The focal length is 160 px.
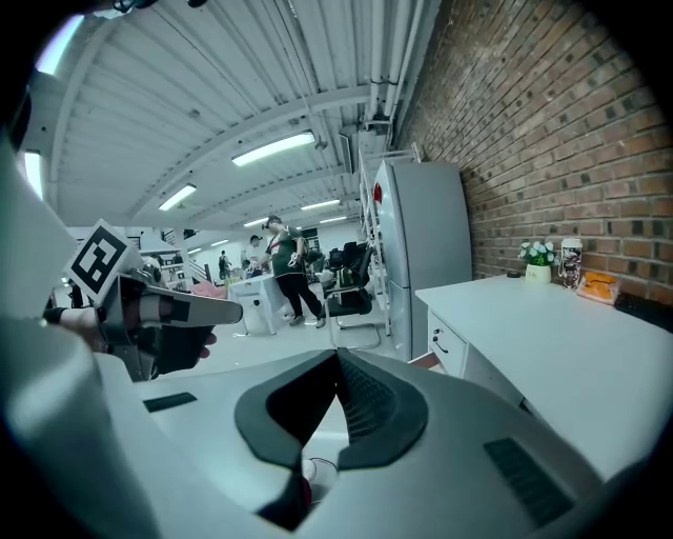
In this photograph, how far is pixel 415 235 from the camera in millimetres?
915

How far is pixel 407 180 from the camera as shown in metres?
0.872

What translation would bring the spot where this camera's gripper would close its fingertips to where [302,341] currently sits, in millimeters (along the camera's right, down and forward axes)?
(-405, 787, 1674)

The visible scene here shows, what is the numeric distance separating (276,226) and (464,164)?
2152 millimetres

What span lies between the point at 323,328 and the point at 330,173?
3.100 meters

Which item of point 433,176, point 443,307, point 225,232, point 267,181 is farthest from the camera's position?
point 225,232

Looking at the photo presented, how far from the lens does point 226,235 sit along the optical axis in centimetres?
373.2

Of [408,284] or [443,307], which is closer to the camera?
[443,307]

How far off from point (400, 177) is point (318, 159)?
2569 millimetres

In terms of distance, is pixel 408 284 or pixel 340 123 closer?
pixel 408 284

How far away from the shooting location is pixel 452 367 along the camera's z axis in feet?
1.439

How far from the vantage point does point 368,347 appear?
1.444m

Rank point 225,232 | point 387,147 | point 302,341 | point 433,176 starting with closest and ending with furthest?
1. point 433,176
2. point 302,341
3. point 387,147
4. point 225,232

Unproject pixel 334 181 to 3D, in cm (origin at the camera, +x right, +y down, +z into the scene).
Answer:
(-4.9, -214.6, 351.2)

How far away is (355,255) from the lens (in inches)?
121.50

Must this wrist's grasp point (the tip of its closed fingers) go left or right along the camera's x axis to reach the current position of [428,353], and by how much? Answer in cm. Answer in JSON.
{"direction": "right", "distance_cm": 46.7}

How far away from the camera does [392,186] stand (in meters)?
0.887

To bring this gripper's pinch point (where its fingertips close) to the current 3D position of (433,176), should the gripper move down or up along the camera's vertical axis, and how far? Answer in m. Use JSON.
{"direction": "up", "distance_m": 0.669}

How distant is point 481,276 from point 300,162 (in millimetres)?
3324

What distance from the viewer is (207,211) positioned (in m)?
3.512

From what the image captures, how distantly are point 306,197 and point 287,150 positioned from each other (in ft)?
5.223

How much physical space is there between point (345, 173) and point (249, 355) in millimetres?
3686

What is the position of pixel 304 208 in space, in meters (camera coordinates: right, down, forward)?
(-0.832, -1.591, 3.867)

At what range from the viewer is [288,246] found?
2.031m

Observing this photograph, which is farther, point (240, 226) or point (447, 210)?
point (240, 226)

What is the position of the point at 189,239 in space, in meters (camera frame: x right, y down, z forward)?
(-4.595, -0.990, 3.870)

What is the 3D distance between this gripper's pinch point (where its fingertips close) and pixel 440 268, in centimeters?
106.6
